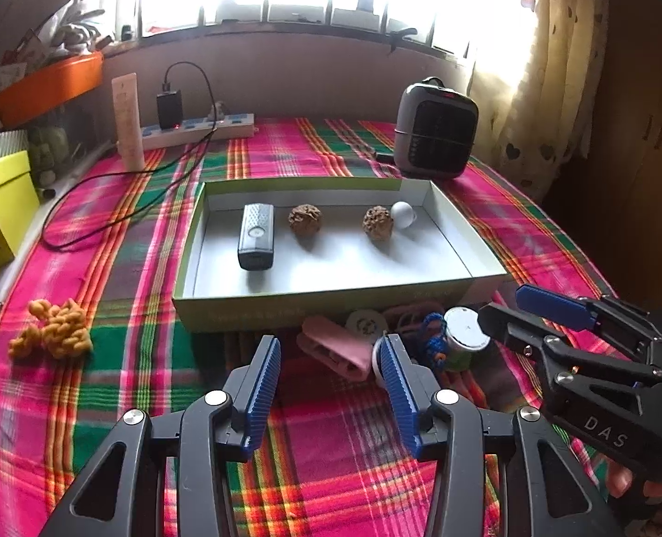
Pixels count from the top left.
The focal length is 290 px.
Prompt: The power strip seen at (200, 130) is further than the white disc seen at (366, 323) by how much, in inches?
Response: 8.8

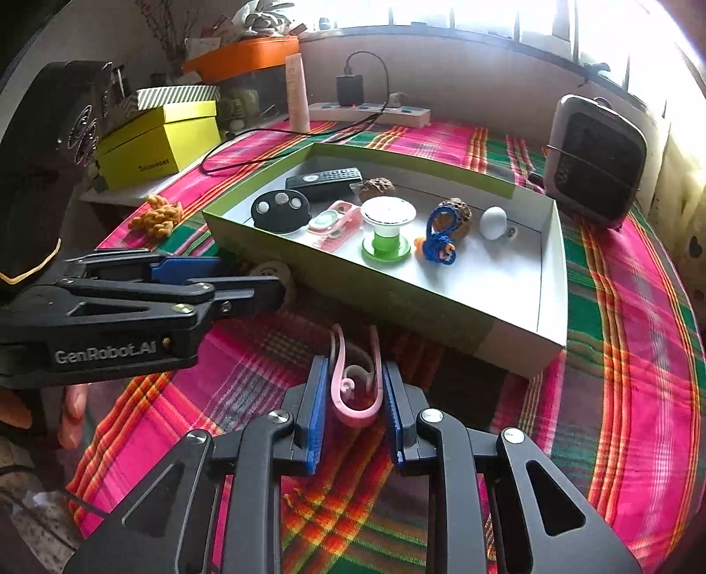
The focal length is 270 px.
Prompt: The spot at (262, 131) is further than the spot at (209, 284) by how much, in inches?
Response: 13.2

